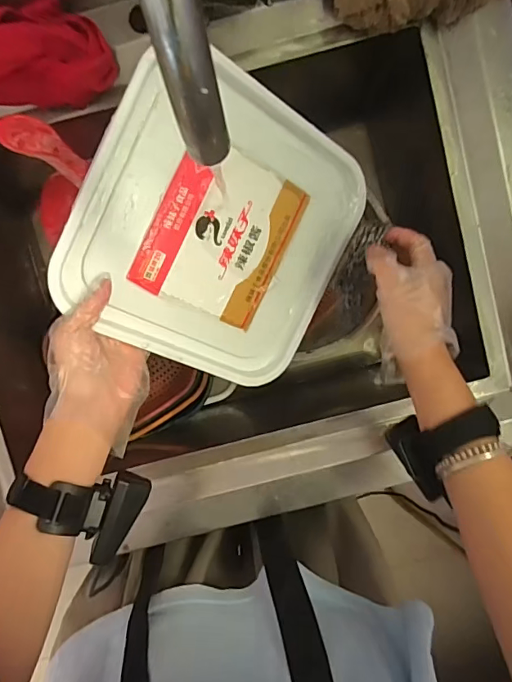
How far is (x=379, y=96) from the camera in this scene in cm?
67.0

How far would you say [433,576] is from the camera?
2.021ft

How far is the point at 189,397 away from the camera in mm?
650

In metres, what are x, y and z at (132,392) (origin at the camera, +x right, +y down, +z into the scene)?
(-0.101, 0.043, 0.398)

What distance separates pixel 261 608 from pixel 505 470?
244mm

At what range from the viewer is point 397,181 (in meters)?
0.688

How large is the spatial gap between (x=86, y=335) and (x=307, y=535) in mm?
337

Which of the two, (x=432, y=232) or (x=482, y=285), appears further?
(x=432, y=232)

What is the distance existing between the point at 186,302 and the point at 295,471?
21.9 centimetres

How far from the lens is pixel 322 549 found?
0.533 meters

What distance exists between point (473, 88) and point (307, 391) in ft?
1.488

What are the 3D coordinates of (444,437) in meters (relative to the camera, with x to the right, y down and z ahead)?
(0.152, 0.078, 0.391)

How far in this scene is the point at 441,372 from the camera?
37.8 centimetres

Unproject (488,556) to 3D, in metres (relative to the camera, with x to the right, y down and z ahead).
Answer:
(0.160, 0.148, 0.333)

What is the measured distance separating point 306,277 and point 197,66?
0.307 m

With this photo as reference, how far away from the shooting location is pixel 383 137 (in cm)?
68.8

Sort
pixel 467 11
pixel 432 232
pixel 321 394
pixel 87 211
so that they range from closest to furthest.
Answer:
pixel 87 211 → pixel 467 11 → pixel 432 232 → pixel 321 394

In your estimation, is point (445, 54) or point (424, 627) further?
point (445, 54)

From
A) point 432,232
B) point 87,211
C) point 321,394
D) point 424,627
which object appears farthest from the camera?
point 321,394

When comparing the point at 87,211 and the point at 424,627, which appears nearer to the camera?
the point at 87,211

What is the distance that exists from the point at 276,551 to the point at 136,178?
0.357m

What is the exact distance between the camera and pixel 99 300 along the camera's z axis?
0.393 m

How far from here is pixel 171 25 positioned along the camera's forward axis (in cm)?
18.7
